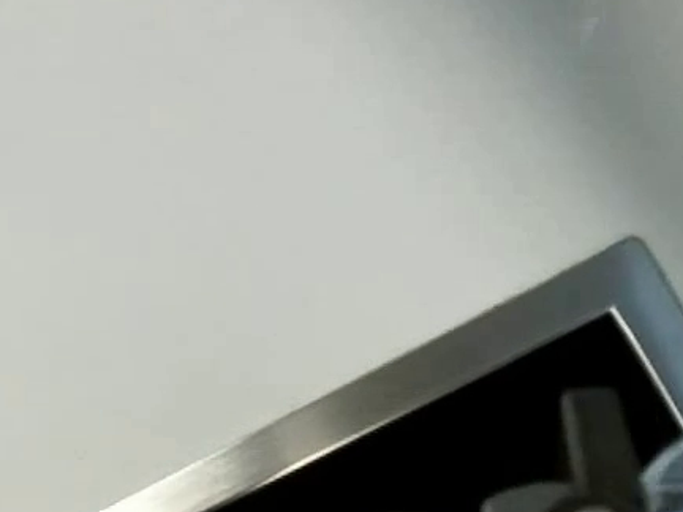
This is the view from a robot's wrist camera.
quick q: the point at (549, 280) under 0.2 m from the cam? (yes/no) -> no
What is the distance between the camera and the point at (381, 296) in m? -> 0.35 m
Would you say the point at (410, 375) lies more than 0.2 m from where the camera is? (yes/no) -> yes
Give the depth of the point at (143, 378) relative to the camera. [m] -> 0.37 m
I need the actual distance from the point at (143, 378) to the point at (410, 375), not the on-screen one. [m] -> 0.09 m
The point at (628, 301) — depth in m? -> 0.33 m
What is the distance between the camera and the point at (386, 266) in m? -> 0.34 m
